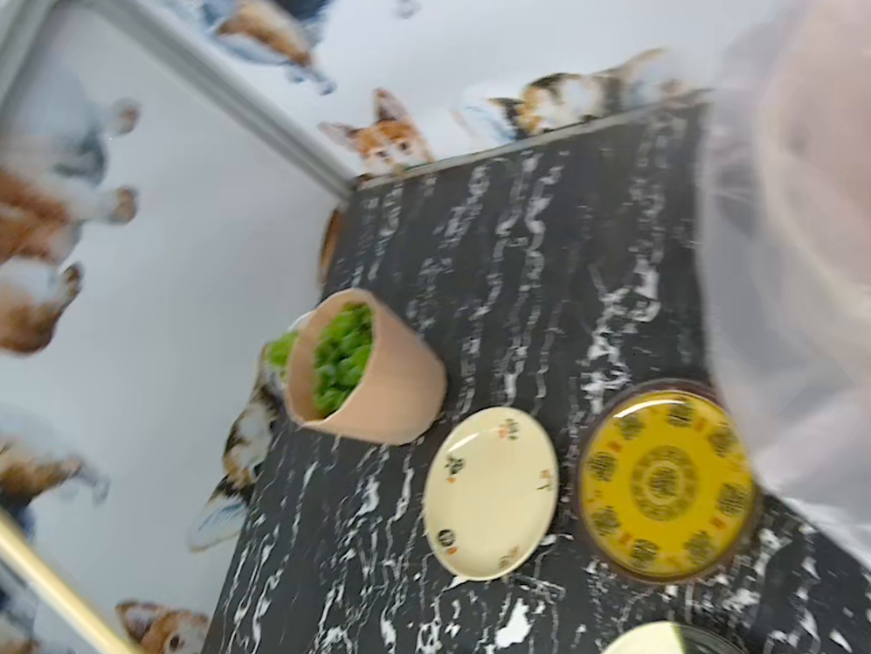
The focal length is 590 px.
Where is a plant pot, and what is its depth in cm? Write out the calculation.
Pixel: (390, 410)
Edges: (292, 348), (446, 386)
Size in pixels = sqrt((446 - 292)**2 + (386 - 348)**2) = 159 px
Physical size ~ 16.5 cm
Depth = focal length * physical size / size in pixels = 590 * 16.5 / 159 = 61.2 cm
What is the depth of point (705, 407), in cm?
45.4
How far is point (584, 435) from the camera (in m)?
0.516
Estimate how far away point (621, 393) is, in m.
0.507
